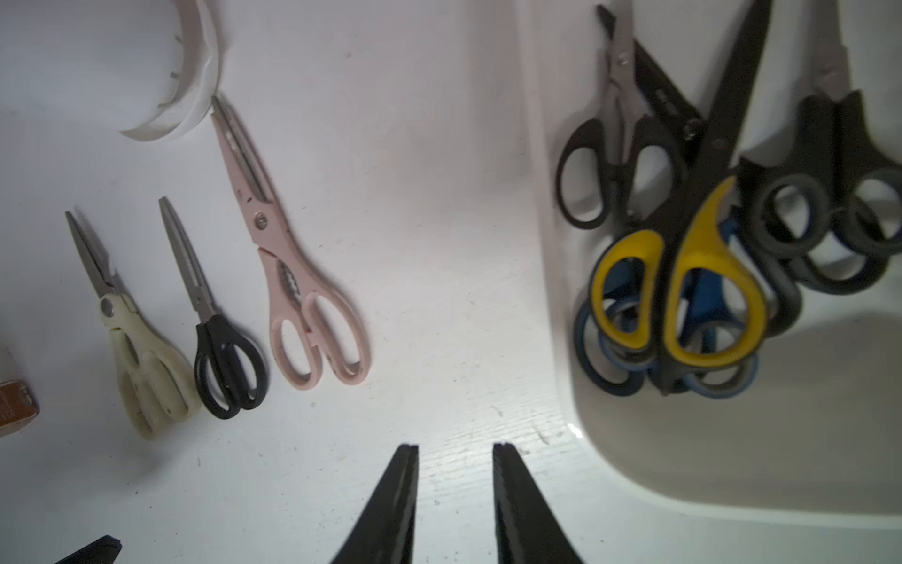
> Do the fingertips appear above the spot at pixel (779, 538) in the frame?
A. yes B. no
A.
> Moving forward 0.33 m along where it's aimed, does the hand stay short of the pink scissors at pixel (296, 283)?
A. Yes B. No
B.
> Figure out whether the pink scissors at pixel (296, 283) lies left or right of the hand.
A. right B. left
B.
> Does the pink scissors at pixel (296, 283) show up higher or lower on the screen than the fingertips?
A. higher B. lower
A.
